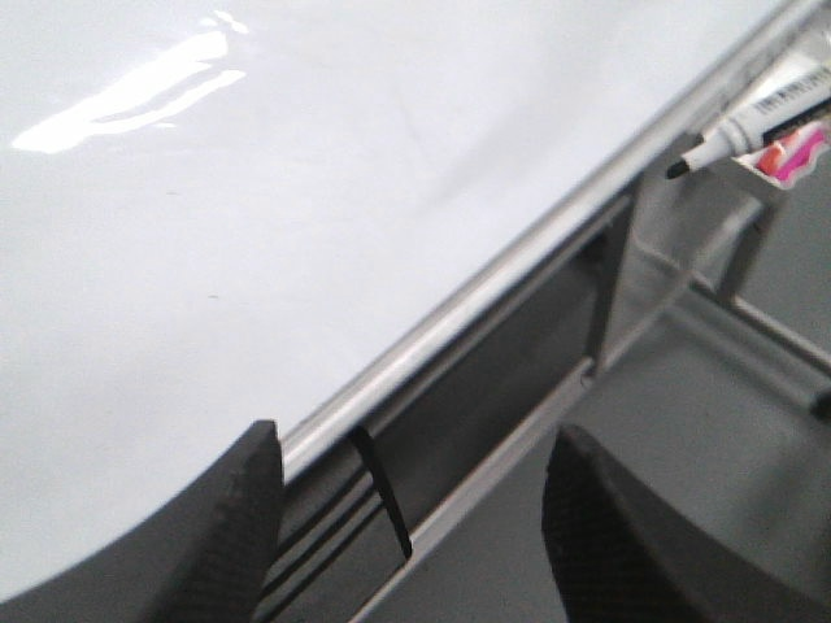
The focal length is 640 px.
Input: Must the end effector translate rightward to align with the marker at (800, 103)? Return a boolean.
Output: true
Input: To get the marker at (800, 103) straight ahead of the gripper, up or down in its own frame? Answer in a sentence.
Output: Shift up.
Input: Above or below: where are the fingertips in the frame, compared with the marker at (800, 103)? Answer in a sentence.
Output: The fingertips appear below the marker at (800, 103) in the frame.
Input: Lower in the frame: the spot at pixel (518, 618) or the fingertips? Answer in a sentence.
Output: In the frame, the spot at pixel (518, 618) appears lower than the fingertips.
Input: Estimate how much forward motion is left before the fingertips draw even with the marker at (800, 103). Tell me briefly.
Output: Close to 0.323 m.
